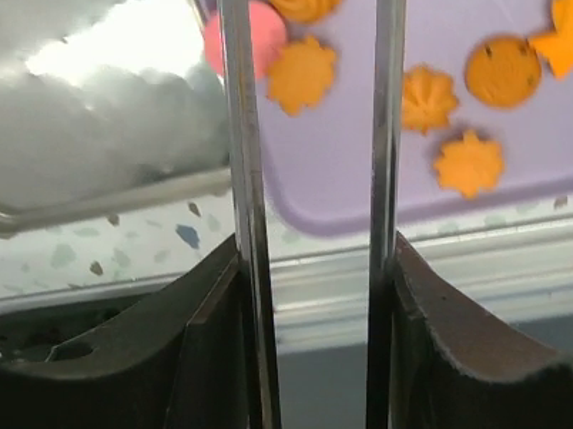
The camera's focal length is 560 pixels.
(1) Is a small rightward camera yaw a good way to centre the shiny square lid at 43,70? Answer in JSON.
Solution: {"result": "no"}
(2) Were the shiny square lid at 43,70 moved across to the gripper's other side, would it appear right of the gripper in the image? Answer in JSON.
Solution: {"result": "yes"}
